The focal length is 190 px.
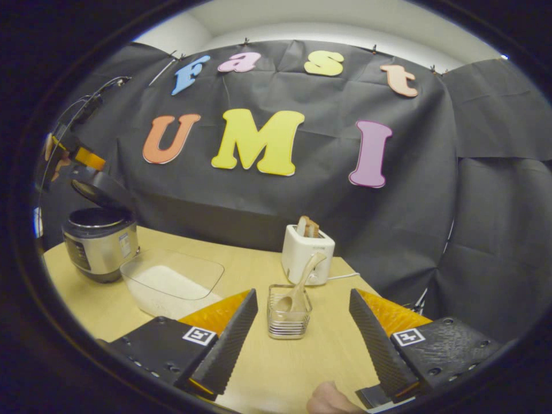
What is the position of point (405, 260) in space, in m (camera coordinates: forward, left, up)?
(0.650, -0.553, -0.252)

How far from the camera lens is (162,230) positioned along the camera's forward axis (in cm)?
78.6

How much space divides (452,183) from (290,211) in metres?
0.758

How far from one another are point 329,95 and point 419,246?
2.800 ft

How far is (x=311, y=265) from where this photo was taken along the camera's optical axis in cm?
37.5

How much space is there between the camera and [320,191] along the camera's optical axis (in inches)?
28.15

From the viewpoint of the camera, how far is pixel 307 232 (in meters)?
0.595

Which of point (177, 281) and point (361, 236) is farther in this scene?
point (361, 236)

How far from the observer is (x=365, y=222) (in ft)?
2.335

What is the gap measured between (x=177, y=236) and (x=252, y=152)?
21.03 inches

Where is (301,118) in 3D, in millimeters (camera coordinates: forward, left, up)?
(701, -91, 415)

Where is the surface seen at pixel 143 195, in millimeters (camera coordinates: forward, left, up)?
(771, 666, 82)

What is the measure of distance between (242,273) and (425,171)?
2.782 feet

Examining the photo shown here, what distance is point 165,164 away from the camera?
0.753 meters

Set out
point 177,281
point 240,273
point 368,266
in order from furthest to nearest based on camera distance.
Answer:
1. point 368,266
2. point 240,273
3. point 177,281

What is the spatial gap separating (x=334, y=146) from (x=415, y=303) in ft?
3.081

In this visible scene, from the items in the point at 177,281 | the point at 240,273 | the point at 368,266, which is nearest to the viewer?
the point at 177,281

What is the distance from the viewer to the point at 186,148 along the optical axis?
74.6 cm

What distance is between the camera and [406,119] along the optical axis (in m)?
0.609

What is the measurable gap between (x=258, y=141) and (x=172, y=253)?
0.589 meters

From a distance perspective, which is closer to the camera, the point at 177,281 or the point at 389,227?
the point at 177,281

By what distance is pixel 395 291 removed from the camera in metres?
0.660
